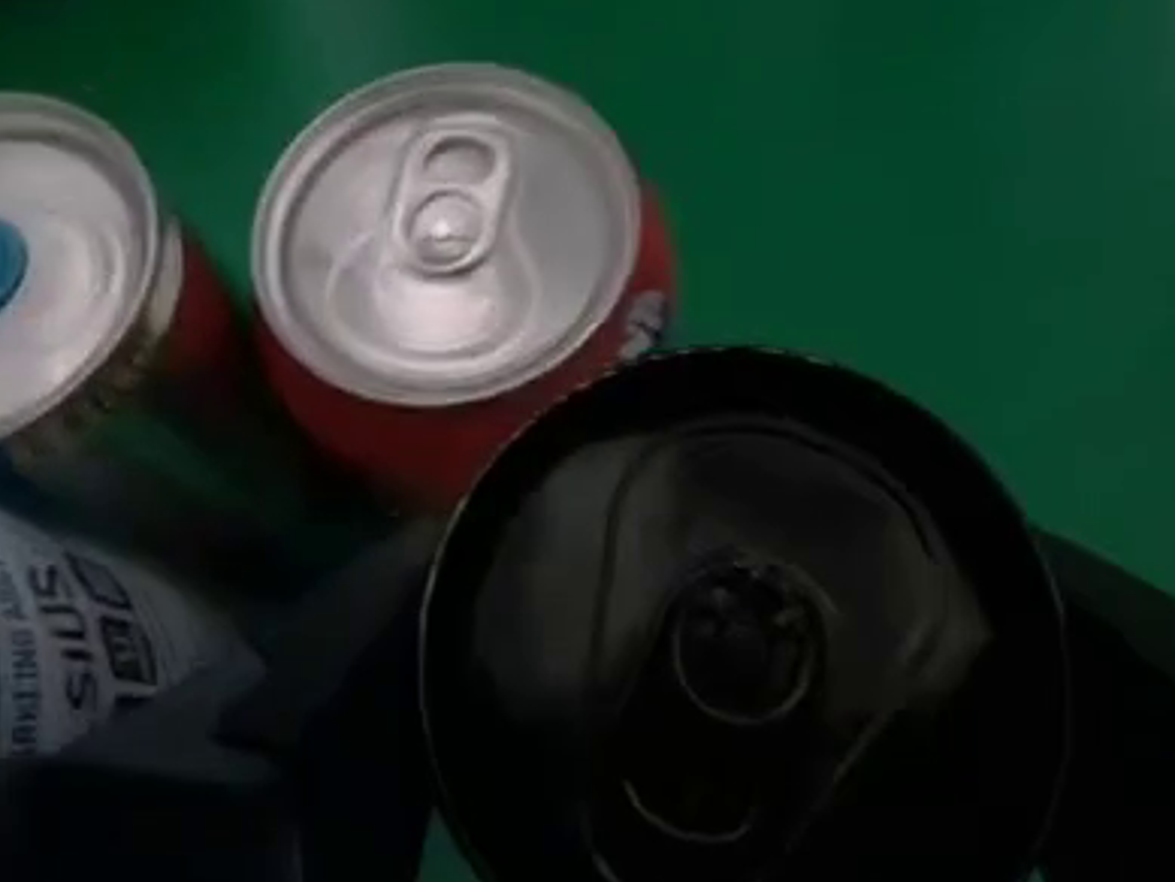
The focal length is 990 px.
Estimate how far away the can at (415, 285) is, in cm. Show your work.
Real size ≈ 6.1 cm
Edges: (278, 392), (612, 133)
Size in the image = √((612 − 278)² + (392 − 133)²) = 423 px
Depth = focal length × real size ÷ size in the image = 990 × 6.1 ÷ 423 = 14.3 cm
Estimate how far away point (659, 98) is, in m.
0.29
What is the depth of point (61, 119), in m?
0.14
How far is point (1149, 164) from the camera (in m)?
0.28
